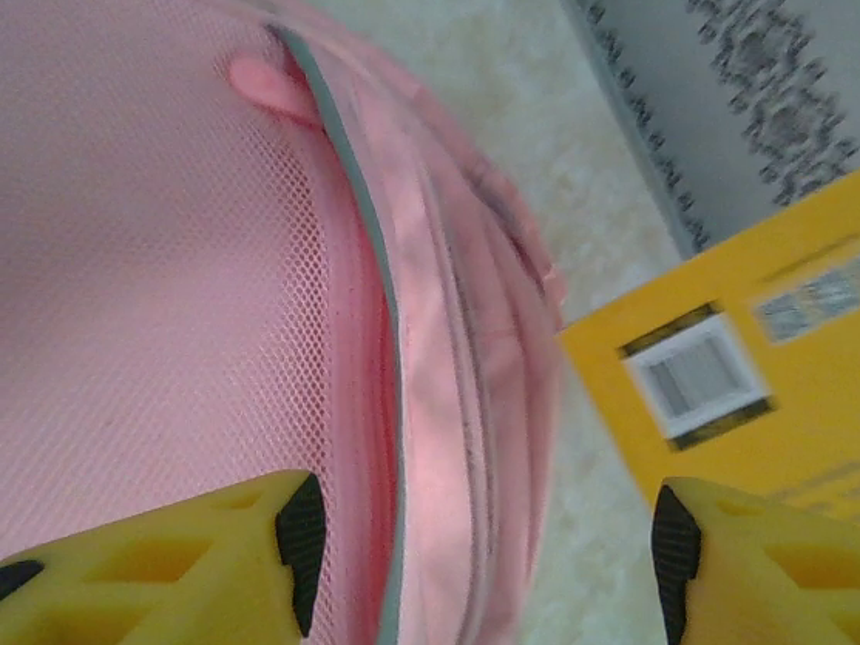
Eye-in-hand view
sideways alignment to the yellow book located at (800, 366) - Right by 9 cm.
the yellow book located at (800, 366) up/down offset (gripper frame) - Down by 3 cm.
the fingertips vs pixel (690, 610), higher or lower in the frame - Higher.
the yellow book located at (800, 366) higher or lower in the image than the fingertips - Higher.
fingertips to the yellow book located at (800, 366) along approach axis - 8 cm.
